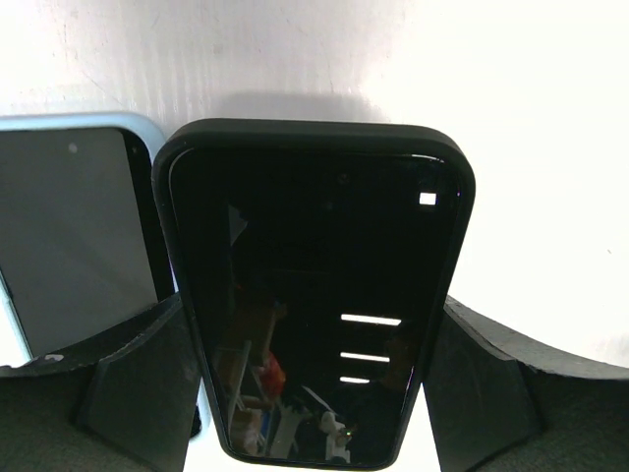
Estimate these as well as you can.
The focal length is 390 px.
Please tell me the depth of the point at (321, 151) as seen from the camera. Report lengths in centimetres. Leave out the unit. 8.5
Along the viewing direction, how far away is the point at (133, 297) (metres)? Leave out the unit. 0.151
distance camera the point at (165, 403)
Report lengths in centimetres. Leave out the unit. 9.6
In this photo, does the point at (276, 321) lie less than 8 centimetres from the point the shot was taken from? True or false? False.
